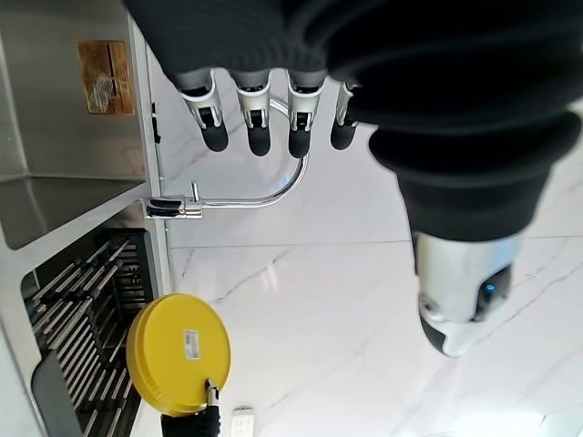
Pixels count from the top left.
- So how far away from us is the point at 39,353 in this picture, in cm? Number only.
= 22.4
- For this image, determine the depth of the point at 480,401. [cm] Number only.
= 103.8
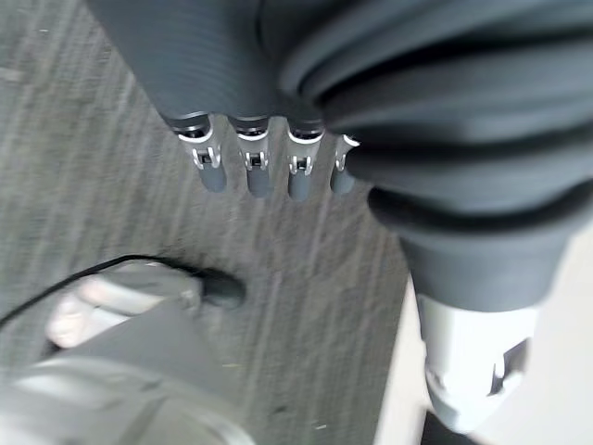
- So how far away from us is the point at 447,76 in this picture, in cm? Number only.
= 4.2
- For this image, determine the depth of the point at 286,260. [cm] Number only.
= 63.0
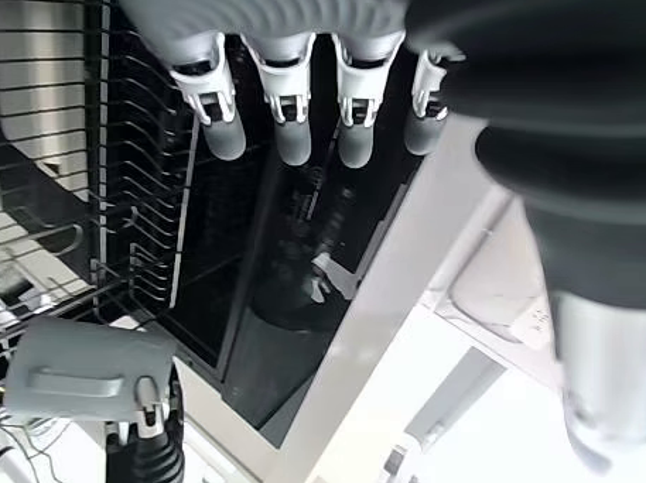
- So how far away from us is the point at 464,89 in this picture, in cm? Number only.
= 5.5
- For this image, determine the depth of the point at 486,168. [cm] Number only.
= 6.3
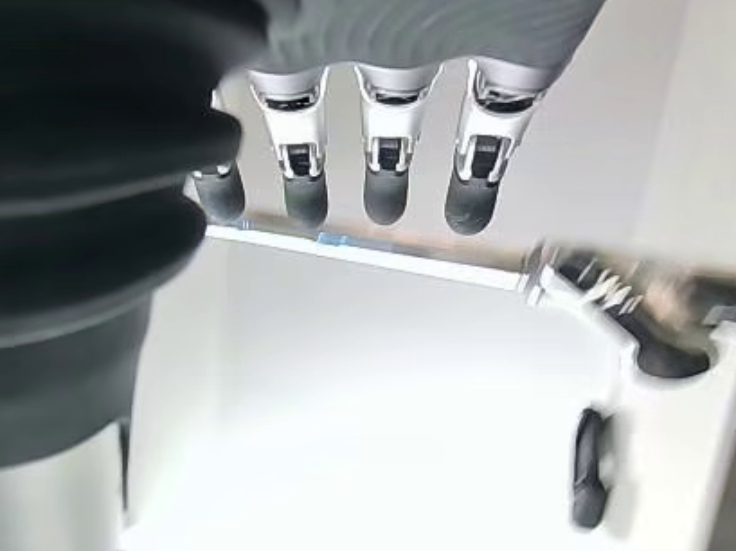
- So how far away from us is the point at 573,461 in this picture, in cm? Number only.
= 76.8
- For this image, determine the depth of the point at 62,460. [cm] Number only.
= 6.0
